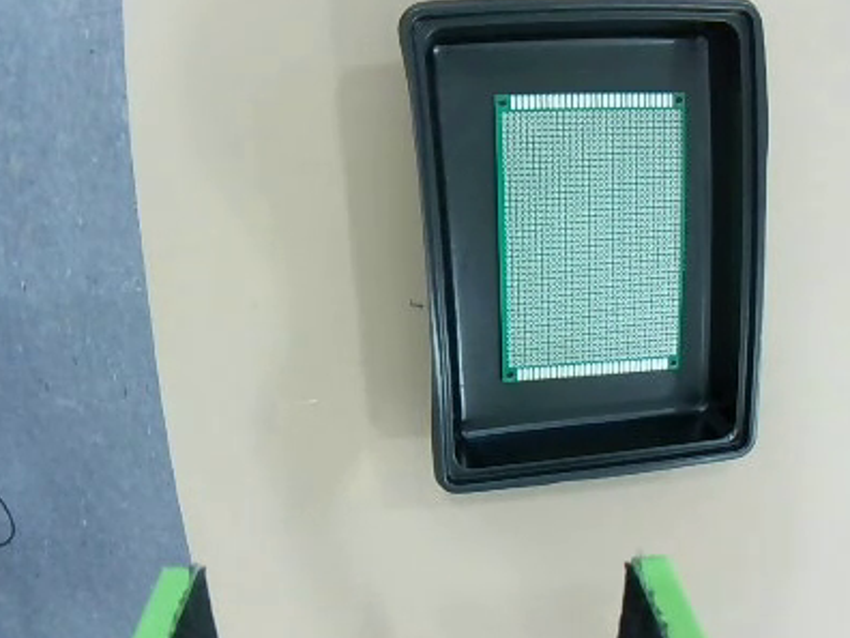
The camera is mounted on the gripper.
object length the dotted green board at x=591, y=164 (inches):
4.7
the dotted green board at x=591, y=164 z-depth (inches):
11.9
